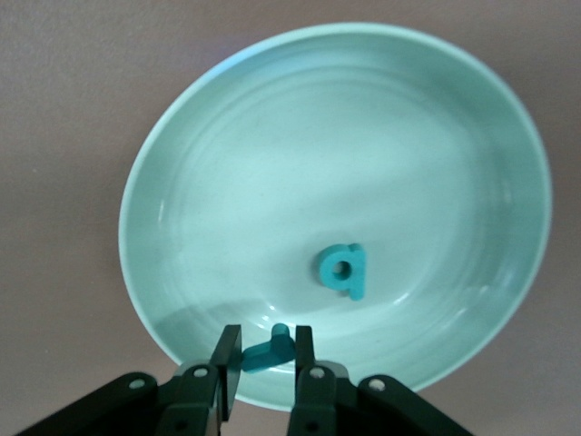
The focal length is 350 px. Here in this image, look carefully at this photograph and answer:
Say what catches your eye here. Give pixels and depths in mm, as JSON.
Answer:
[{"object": "green plate", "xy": [272, 164], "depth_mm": 166}, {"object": "teal hook", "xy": [265, 353], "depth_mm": 150}]

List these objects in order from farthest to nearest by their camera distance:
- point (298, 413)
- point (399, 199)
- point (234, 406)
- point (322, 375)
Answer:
point (234, 406), point (399, 199), point (322, 375), point (298, 413)

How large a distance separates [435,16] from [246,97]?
0.087 meters

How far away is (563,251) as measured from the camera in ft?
0.652

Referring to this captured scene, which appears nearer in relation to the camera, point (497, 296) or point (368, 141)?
point (368, 141)

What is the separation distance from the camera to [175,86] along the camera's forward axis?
0.502ft

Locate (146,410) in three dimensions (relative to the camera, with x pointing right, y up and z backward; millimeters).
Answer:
(-44, -57, -104)

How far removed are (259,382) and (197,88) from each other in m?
0.162

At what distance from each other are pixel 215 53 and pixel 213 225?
7.9 centimetres

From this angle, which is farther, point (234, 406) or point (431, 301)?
point (234, 406)

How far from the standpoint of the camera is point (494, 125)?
0.493ft

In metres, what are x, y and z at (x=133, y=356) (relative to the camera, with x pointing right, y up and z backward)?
(-0.096, -0.083, -0.211)

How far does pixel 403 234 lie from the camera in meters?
0.185

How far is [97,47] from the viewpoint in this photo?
14.5 cm

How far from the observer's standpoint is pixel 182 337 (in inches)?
7.31

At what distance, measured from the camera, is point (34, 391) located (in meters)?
0.218

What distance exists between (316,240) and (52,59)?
142mm

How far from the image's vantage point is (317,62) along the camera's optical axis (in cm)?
14.1
